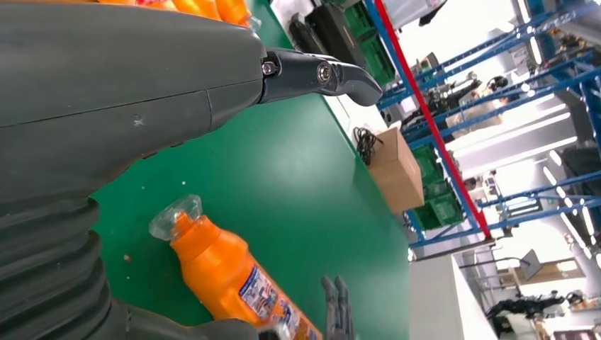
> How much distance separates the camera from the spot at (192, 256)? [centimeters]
30.4 centimeters, roughly.
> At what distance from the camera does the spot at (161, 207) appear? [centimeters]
Estimated at 34.3 centimeters.
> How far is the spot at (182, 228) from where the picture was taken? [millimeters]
307 millimeters.
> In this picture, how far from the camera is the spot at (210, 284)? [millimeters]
The camera is 305 millimeters from the spot at (210, 284).
